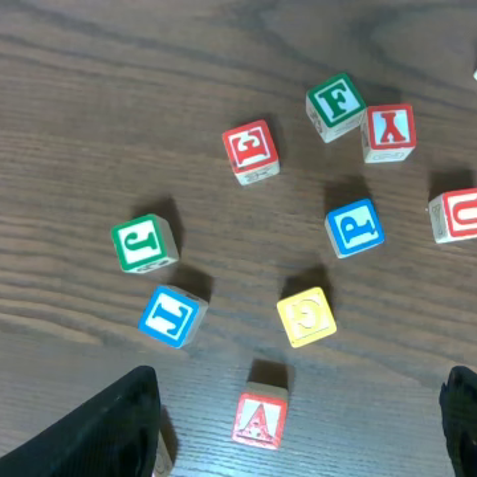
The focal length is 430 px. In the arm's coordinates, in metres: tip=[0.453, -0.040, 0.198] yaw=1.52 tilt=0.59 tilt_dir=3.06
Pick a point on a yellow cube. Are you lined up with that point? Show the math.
Yellow cube: pixel (304, 309)
Spot straight below the gripper: (289, 332)
Error right in the picture ~ 0.009 m
Error up in the picture ~ 0.014 m
Picture right, in the arm's axes = (cos(yaw), sin(yaw)) = (cos(1.52), sin(1.52)) = (0.051, 0.999)
Picture up, in the arm's axes = (-sin(yaw), cos(yaw)) = (-0.999, 0.051)
Move = error right * picture right + error up * picture up = 0.009 * (0.051, 0.999) + 0.014 * (-0.999, 0.051) = (-0.014, 0.010) m
Goal = tip + move = (0.453, -0.040) + (-0.014, 0.010) = (0.439, -0.030) m
Distance to move = sqrt((-0.014)**2 + 0.010**2) = 0.017 m
Lined up (within 0.02 m)? 0.017 < 0.02, so yes
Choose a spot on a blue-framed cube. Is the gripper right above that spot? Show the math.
Blue-framed cube: pixel (354, 227)
Spot straight below the gripper: (289, 332)
Error right in the picture ~ 0.041 m
Error up in the picture ~ 0.066 m
Picture right, in the arm's axes = (cos(yaw), sin(yaw)) = (cos(1.52), sin(1.52)) = (0.051, 0.999)
Picture up, in the arm's axes = (-sin(yaw), cos(yaw)) = (-0.999, 0.051)
Move = error right * picture right + error up * picture up = 0.041 * (0.051, 0.999) + 0.066 * (-0.999, 0.051) = (-0.064, 0.044) m
Goal = tip + move = (0.453, -0.040) + (-0.064, 0.044) = (0.389, 0.004) m
Distance to move = sqrt((-0.064)**2 + 0.044**2) = 0.078 m
Lined up (within 0.02 m)? 0.078 >= 0.02, so no
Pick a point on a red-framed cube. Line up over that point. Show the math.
Red-framed cube: pixel (248, 141)
Spot straight below the gripper: (289, 332)
Error right in the picture ~ -0.027 m
Error up in the picture ~ 0.122 m
Picture right, in the arm's axes = (cos(yaw), sin(yaw)) = (cos(1.52), sin(1.52)) = (0.051, 0.999)
Picture up, in the arm's axes = (-sin(yaw), cos(yaw)) = (-0.999, 0.051)
Move = error right * picture right + error up * picture up = -0.027 * (0.051, 0.999) + 0.122 * (-0.999, 0.051) = (-0.123, -0.021) m
Goal = tip + move = (0.453, -0.040) + (-0.123, -0.021) = (0.330, -0.061) m
Distance to move = sqrt((-0.123)**2 + (-0.021)**2) = 0.125 m
Lined up to begin with (within 0.02 m)? 0.125 >= 0.02, so no
